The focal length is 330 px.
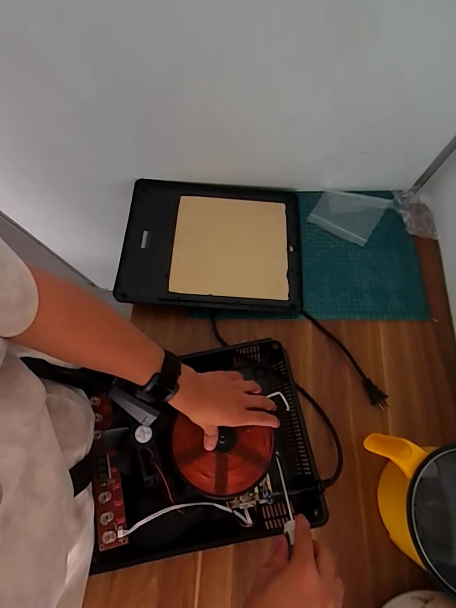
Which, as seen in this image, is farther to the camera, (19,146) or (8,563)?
(19,146)

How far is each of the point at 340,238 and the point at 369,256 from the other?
0.07m

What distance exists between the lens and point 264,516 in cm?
48.3

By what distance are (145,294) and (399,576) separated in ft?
1.89

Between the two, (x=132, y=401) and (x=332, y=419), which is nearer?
(x=132, y=401)

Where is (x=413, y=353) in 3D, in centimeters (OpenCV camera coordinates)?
(33.0, 8.9, 58.0)

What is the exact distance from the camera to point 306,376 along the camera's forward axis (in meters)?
0.57

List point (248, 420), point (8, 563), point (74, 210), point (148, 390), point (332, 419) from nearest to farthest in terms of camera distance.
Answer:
point (8, 563), point (148, 390), point (248, 420), point (332, 419), point (74, 210)

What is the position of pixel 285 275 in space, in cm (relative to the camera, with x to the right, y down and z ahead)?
(11.1, -5.5, 62.8)

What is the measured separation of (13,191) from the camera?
705 millimetres

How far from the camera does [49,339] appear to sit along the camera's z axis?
1.024ft

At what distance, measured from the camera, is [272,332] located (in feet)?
1.96

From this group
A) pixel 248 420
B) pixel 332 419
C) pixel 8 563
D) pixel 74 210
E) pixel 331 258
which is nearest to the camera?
pixel 8 563

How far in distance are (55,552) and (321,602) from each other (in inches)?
9.46

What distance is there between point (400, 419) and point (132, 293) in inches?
20.10

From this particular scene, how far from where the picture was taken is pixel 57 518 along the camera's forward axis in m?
0.30

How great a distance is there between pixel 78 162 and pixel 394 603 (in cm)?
86.0

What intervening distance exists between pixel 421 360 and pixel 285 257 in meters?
0.30

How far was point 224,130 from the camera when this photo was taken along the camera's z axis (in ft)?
1.81

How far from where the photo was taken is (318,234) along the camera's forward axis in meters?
0.68

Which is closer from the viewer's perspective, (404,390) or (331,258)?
(404,390)

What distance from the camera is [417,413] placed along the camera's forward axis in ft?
1.78

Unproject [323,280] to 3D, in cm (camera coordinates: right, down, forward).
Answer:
(18.8, -4.6, 64.0)
